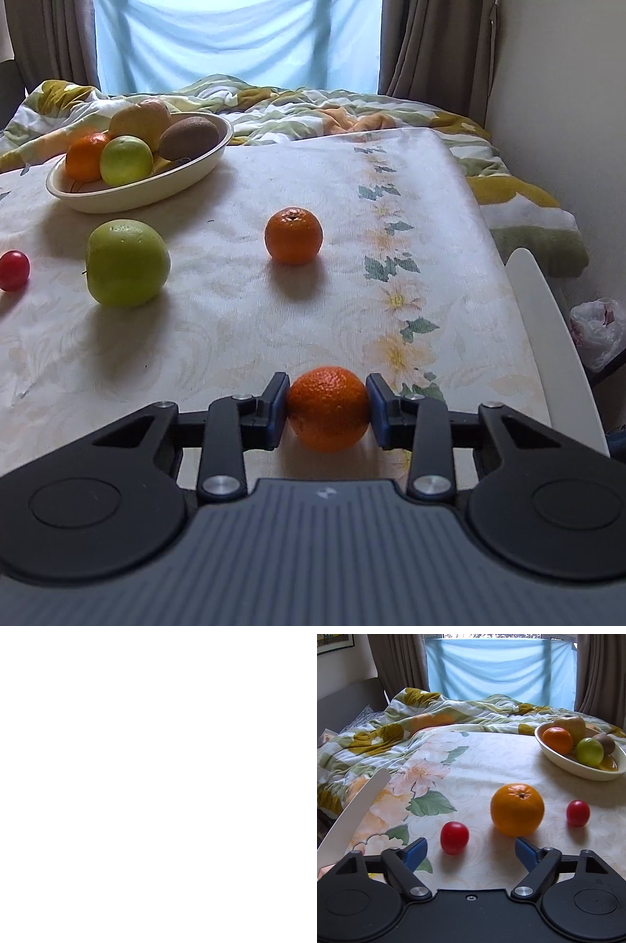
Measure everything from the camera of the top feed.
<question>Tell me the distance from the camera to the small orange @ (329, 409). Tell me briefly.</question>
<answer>11.6 centimeters, roughly.</answer>
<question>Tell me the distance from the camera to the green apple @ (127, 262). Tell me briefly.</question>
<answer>17.6 centimeters, roughly.</answer>
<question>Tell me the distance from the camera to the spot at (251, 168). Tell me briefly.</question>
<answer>32.2 centimeters, roughly.</answer>
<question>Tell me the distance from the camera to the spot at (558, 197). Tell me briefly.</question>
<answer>73.9 centimeters, roughly.</answer>
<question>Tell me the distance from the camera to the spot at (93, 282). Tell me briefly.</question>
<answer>17.6 centimeters, roughly.</answer>
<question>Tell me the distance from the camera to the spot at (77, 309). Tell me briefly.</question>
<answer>20.0 centimeters, roughly.</answer>
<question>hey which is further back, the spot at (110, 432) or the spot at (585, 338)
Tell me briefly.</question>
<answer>My answer is the spot at (585, 338).</answer>
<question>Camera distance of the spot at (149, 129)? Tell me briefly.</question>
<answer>Roughly 30.9 centimeters from the viewpoint.</answer>
